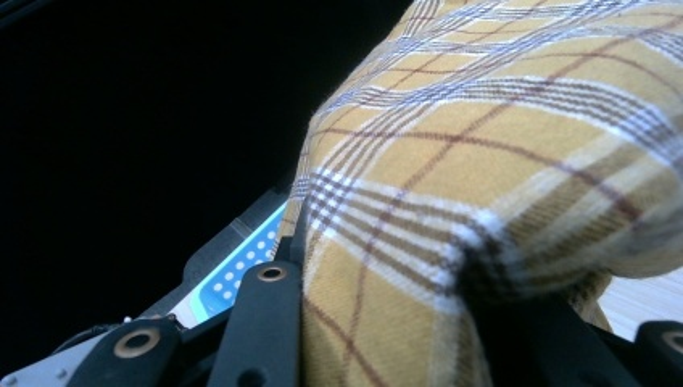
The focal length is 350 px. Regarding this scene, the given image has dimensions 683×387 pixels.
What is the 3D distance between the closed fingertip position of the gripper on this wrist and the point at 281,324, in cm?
5.5

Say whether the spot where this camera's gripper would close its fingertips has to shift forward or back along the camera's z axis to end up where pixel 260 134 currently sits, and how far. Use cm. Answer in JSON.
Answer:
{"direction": "forward", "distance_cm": 112.6}

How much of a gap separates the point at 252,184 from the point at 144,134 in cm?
47.9

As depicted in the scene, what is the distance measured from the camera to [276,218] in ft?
1.255

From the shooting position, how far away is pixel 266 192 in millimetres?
1540

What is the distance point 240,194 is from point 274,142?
27.1 cm

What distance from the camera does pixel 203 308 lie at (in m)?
0.336

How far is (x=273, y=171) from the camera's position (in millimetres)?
1415

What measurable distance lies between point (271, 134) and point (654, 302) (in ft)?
3.793

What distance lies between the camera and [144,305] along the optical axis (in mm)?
1349

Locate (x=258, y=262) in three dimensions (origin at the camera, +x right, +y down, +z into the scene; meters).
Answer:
(-0.090, 0.075, 0.389)

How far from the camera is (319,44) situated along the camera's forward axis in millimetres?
1142

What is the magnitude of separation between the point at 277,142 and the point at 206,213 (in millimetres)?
382

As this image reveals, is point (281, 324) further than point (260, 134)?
No

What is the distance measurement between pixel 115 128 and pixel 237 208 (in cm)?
60.7

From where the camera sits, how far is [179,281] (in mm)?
1414

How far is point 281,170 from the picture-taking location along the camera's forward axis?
1.496 m

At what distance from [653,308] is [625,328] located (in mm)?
25

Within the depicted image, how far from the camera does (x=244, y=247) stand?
36.7cm

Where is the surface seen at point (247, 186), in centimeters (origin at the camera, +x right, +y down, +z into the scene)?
(-37.1, -3.3, 139.9)

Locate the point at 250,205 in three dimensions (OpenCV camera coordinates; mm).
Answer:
(-387, 48, 1513)
